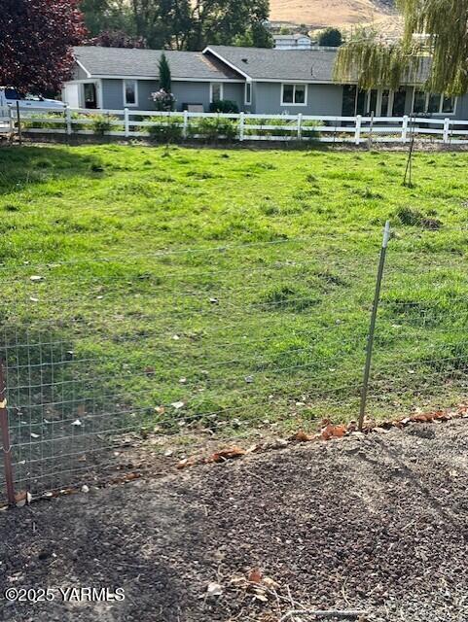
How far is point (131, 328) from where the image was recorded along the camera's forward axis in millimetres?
6184

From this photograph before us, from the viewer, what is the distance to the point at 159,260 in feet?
27.9

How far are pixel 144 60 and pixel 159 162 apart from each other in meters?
19.7

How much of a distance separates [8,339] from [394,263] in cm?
502

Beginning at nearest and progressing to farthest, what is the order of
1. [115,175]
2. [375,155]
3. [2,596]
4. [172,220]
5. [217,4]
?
1. [2,596]
2. [172,220]
3. [115,175]
4. [375,155]
5. [217,4]

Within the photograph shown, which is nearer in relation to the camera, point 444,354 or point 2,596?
point 2,596

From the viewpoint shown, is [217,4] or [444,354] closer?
[444,354]

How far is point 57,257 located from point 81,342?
3.01 m

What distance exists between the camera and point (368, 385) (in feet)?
16.8

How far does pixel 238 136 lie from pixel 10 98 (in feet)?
53.4

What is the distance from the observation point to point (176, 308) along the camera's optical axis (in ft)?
22.1

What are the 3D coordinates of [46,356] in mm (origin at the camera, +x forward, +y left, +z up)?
(5539, 1592, -384)

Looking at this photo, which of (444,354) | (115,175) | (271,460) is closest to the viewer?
(271,460)

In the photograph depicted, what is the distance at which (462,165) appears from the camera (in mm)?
17984

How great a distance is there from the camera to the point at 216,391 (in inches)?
204

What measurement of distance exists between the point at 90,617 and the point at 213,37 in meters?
60.9

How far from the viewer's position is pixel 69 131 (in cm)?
2162

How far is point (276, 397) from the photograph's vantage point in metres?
5.12

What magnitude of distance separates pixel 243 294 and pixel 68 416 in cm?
302

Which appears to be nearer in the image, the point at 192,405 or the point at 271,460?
the point at 271,460

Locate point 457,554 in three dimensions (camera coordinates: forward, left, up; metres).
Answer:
(3.37, -1.15, -1.26)

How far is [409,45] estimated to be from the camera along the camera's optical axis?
1438cm

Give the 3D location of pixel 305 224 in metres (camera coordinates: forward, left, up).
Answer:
(10.66, -1.16, 1.42)
